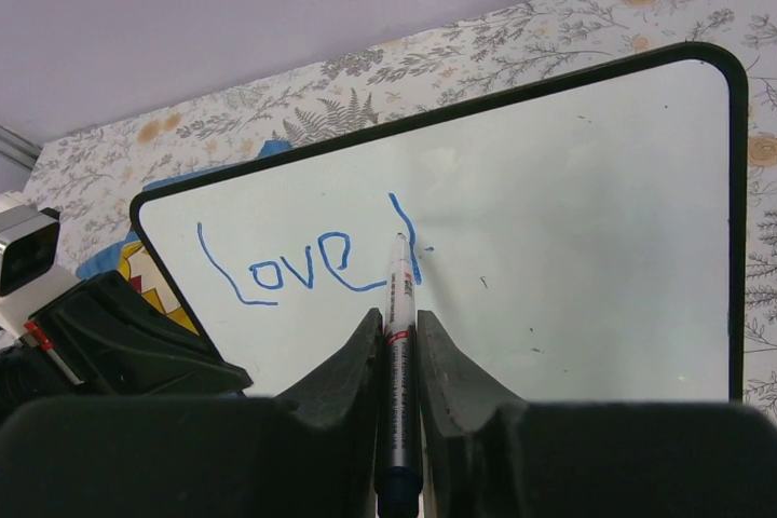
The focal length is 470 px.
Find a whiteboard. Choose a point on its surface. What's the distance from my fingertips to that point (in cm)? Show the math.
Where the fingertips would meet: at (402, 322), depth ≈ 14.9 cm
Whiteboard: at (557, 193), depth ≈ 19.4 cm
Ahead = object depth - fingertip depth = 19.4 - 14.9 = 4.5 cm
Right of the fingertips ≈ 6.4 cm
Down from the fingertips ≈ -4.8 cm
Distance = √(ahead² + right² + down²) = √(4.5² + 6.4² + (-4.8)²) = 9.2 cm
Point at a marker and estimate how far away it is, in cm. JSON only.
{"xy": [398, 453], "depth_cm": 9.2}
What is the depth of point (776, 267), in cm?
30.1
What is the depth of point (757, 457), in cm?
3.1
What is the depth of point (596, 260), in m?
0.205
